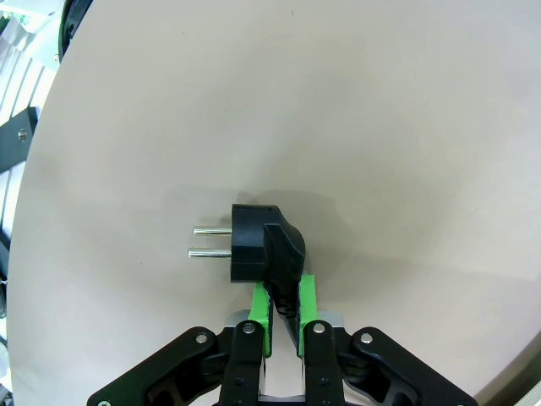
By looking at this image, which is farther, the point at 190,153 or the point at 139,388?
the point at 190,153

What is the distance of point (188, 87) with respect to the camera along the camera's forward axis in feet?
0.446

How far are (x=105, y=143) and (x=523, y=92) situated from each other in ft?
0.781

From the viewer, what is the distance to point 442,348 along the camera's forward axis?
0.174 metres

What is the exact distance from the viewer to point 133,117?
0.142 m

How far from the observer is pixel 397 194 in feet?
0.480

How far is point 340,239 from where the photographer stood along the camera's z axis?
155 millimetres

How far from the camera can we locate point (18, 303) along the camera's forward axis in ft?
0.627

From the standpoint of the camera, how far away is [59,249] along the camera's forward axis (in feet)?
0.554

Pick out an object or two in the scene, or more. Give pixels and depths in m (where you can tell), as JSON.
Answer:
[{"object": "plug", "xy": [252, 242], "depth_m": 0.120}, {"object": "cable", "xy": [288, 271]}]

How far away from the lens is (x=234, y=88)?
0.445 feet

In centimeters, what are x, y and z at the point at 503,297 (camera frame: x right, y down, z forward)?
(15.9, 5.9, 16.0)

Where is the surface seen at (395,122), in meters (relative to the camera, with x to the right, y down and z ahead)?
(0.060, -0.043, 0.136)

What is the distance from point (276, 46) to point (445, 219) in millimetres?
124

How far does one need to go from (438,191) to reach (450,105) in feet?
0.150

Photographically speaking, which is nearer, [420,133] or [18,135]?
[420,133]

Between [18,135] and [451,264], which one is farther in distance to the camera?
[18,135]

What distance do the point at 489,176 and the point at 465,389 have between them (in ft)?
0.593
